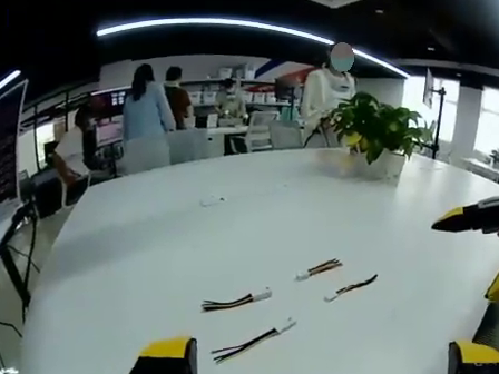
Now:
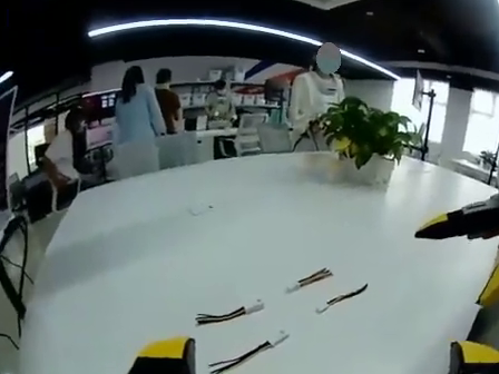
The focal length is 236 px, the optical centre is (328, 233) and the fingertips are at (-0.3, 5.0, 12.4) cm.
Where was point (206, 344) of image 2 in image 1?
[211, 331]
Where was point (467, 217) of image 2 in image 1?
[481, 212]
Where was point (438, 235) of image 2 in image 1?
[453, 228]
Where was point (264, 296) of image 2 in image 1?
[272, 284]
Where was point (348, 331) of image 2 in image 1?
[357, 320]
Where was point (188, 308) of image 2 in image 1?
[194, 296]
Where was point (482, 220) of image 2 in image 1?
[496, 216]
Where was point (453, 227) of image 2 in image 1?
[468, 221]
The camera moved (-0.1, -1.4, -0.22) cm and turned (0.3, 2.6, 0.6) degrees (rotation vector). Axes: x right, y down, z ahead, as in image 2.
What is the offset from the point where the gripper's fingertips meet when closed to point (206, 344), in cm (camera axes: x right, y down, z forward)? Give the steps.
Same point in image 1: (211, 331)
Lens distortion: too large to triangulate
Depth by eye ≈ 22.2 cm
Right of the camera ≈ -14.1 cm
Down from the camera ≈ 12.8 cm
From the fingertips = (right, down, depth) - fingertips = (-14.1, 12.8, 22.2) - (-0.3, 5.0, 12.4) = (-13.8, 7.8, 9.8) cm
Between the fingers? no
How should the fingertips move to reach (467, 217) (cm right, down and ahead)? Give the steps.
Same point in image 1: (481, 212)
Lens distortion: too large to triangulate
Depth by eye ≈ 22.1 cm
Right of the camera ≈ 14.8 cm
Down from the camera ≈ -1.7 cm
From the fingertips = (right, down, depth) - fingertips = (14.8, -1.7, 22.1) - (-0.3, 5.0, 12.4) = (15.1, -6.7, 9.7) cm
Between the fingers? no
